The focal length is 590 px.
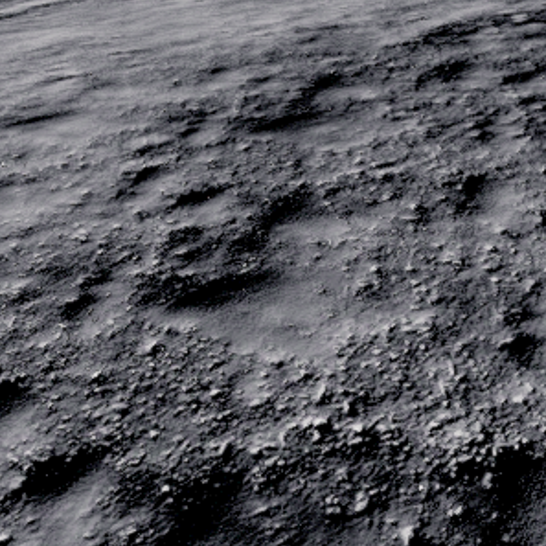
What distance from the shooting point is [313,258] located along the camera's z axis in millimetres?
6332

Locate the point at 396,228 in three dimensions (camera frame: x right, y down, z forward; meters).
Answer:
(1.30, -0.44, 6.74)

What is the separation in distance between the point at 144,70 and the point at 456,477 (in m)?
9.85

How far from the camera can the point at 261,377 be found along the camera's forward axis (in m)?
4.94

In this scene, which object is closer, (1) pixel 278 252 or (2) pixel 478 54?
(1) pixel 278 252

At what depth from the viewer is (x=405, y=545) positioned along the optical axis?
3.79 m

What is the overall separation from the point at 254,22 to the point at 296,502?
12.3 m

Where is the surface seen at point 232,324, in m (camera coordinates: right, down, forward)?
(-0.40, 0.50, 5.50)

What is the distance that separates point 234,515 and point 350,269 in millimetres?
2988

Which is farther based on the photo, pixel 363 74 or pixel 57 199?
pixel 363 74

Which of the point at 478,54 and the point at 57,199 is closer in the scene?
the point at 57,199

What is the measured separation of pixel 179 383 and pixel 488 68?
825 centimetres

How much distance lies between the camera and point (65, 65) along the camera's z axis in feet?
39.9

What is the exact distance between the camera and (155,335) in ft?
17.7

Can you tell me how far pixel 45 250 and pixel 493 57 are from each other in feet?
27.4

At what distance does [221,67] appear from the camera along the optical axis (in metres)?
11.5

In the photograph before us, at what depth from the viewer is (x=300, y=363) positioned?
5074 mm

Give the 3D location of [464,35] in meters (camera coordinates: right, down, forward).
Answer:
(3.46, -4.32, 12.11)

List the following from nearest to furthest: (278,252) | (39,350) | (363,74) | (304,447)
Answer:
1. (304,447)
2. (39,350)
3. (278,252)
4. (363,74)

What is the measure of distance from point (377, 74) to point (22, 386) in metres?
8.18

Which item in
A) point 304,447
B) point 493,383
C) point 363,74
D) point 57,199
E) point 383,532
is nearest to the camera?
point 383,532

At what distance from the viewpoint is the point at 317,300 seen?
5762 mm

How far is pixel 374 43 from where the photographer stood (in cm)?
1208
